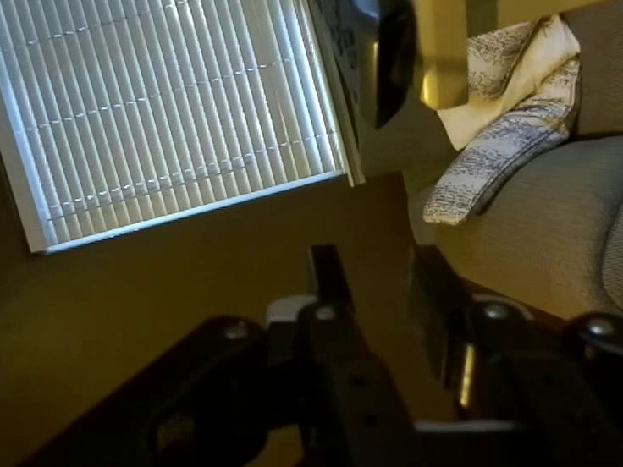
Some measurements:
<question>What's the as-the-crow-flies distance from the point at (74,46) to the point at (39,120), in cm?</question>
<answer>28.1 centimetres or so.</answer>
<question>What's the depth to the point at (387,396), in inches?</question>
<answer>Around 3.7 inches.</answer>
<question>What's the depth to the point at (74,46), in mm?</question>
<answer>It's 2038 millimetres away.</answer>
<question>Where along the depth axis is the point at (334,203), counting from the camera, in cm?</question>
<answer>217.2 centimetres or so.</answer>
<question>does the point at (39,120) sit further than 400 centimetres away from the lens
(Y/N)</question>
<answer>N</answer>
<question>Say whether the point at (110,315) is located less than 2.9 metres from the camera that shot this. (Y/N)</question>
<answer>Y</answer>
